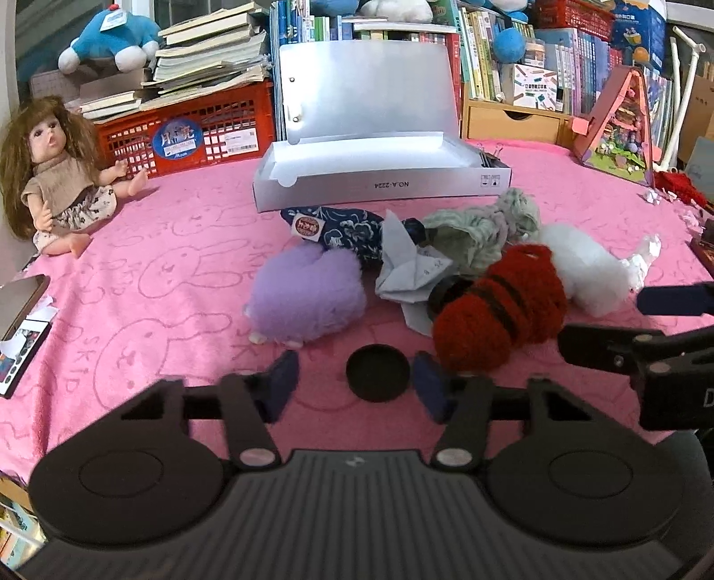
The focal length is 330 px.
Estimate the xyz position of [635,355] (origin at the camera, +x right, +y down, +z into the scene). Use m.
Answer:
(0.100, 0.027, 0.086)

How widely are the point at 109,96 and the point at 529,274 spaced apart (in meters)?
0.696

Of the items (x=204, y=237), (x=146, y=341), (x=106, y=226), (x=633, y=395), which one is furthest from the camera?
(x=106, y=226)

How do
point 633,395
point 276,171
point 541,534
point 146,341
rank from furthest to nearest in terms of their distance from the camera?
point 276,171, point 146,341, point 633,395, point 541,534

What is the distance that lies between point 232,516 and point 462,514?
0.038m

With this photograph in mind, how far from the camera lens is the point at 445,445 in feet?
0.213

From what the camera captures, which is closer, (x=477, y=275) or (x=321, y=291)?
(x=321, y=291)

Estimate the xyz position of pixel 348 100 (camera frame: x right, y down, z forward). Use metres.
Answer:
(-0.015, -0.312, 0.519)

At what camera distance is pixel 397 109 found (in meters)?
0.539

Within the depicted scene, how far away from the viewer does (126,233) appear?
1.097 feet

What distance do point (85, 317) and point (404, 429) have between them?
0.850 ft

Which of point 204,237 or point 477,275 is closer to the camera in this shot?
point 477,275

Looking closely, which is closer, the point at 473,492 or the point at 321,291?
the point at 473,492

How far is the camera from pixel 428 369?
0.117m

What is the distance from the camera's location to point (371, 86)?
20.34 inches

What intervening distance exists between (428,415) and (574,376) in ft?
0.307

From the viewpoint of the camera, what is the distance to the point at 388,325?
0.202 m

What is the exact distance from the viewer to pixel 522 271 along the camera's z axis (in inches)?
6.46

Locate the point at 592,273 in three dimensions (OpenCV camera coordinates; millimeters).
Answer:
(159, -5, 185)

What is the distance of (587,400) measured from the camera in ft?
0.478

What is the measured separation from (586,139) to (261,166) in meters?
0.629

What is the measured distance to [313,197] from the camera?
1.118ft

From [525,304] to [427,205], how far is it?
0.215 meters
